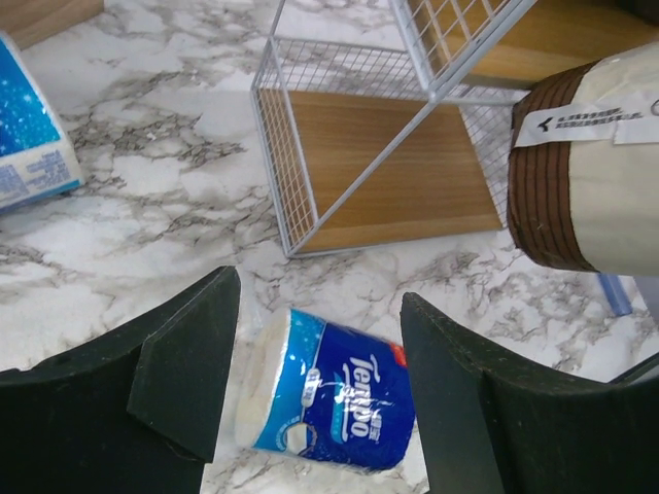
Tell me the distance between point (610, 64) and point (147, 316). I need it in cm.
21.2
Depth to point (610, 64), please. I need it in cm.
17.8
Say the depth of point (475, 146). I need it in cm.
57.0
